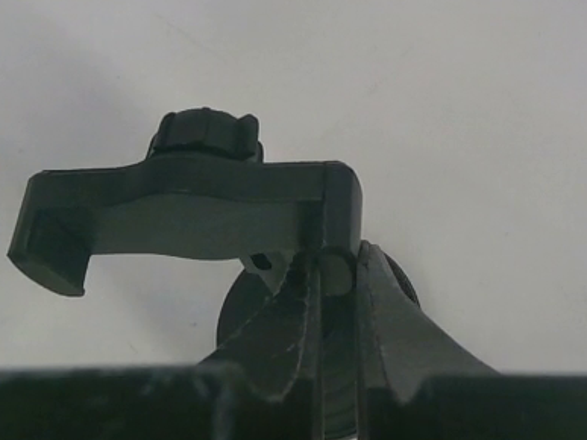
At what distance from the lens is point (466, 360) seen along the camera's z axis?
79 mm

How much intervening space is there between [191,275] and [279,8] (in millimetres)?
210

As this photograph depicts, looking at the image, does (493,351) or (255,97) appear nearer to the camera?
(493,351)

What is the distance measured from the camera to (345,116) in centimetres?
38.3

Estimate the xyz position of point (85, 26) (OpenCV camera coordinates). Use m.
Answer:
(-0.159, -0.149, 0.461)

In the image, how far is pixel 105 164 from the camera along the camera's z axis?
0.402 meters

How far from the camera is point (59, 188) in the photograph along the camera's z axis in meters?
0.146

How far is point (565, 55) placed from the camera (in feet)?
1.216

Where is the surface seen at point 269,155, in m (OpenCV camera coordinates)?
(-0.015, -0.042, 0.381)

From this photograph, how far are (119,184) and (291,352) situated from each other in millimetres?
76

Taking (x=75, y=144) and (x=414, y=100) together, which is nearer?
(x=414, y=100)

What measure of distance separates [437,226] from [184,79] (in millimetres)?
207

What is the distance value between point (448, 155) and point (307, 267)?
0.252m

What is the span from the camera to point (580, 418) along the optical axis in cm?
3.2

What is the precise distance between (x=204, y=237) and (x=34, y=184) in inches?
1.66

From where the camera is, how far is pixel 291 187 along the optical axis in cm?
13.3

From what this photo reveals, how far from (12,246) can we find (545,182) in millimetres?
289

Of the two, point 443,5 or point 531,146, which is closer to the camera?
point 531,146

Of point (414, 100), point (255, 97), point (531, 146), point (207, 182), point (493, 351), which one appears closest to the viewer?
point (207, 182)

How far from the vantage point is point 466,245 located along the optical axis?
0.331 meters

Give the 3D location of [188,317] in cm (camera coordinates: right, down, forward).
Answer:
(-5.9, 5.5, 34.6)

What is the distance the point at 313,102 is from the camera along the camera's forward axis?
39.2 cm

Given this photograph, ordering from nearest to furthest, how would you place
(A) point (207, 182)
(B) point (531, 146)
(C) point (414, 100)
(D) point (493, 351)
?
1. (A) point (207, 182)
2. (D) point (493, 351)
3. (B) point (531, 146)
4. (C) point (414, 100)
